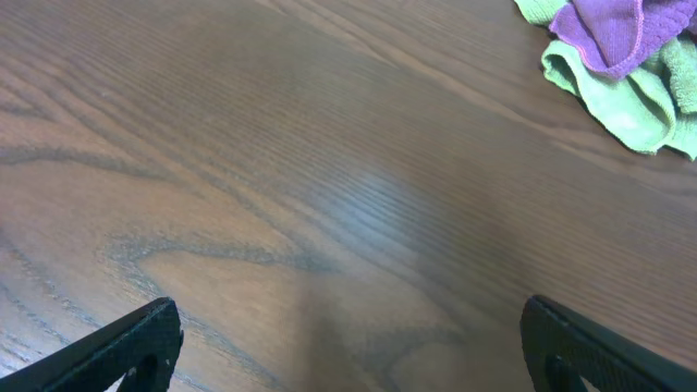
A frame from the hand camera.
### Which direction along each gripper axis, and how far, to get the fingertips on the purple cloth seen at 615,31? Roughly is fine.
Should be 224 mm right, 74 mm up and 253 mm forward.

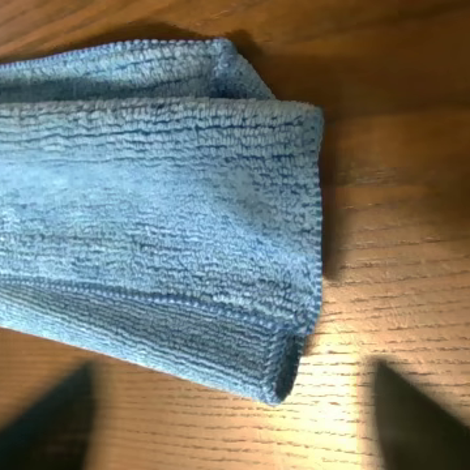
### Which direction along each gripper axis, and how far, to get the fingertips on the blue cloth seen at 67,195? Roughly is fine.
Should be 62 mm left, 17 mm up and 81 mm forward.

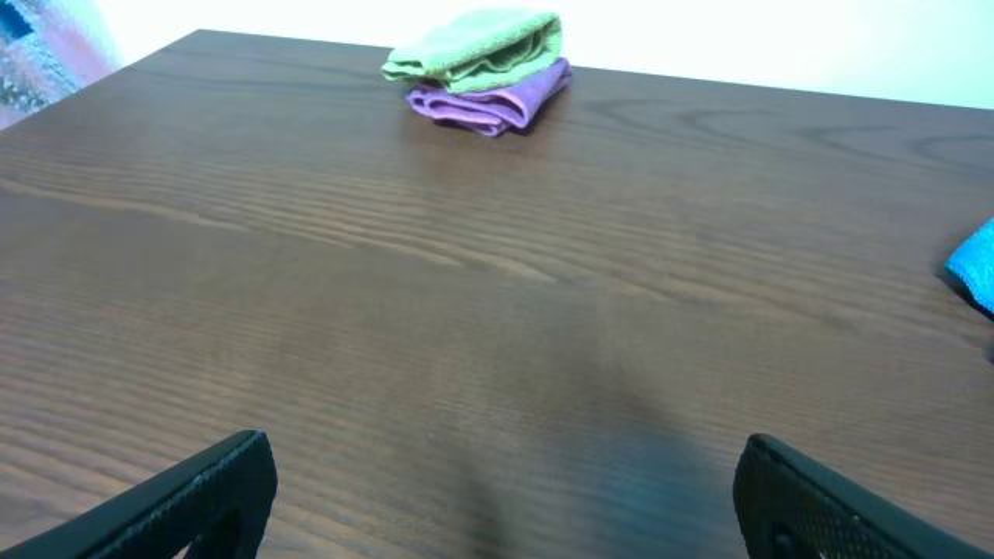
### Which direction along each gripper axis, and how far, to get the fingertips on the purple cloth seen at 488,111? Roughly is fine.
Should be 11 mm left, 12 mm up and 389 mm forward.

